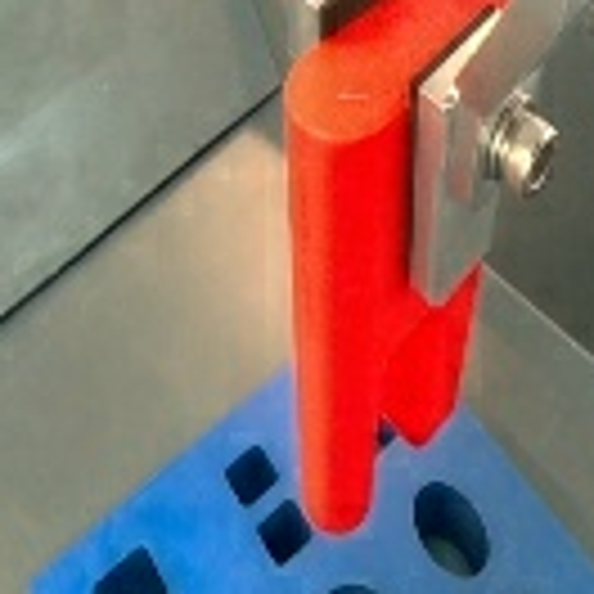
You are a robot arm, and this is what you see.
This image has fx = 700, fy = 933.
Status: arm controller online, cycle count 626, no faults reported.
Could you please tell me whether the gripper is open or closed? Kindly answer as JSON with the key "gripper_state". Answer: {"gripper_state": "unclear"}
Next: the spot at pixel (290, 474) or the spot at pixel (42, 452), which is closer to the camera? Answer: the spot at pixel (290, 474)
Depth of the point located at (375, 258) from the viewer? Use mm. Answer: 130 mm
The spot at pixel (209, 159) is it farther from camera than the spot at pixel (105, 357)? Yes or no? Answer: yes
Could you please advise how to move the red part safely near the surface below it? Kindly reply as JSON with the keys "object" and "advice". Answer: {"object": "red part", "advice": "Please lower it slowly and keep its rounded tip from knocking against the surface below."}
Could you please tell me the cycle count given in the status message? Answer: 626 cycles
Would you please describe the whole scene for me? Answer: A red part with a long, rounded prong is beside a metal bracket fastened with a bolt. Below it is a blue board with square and rounded holes, surrounded by plain grey and beige surfaces.
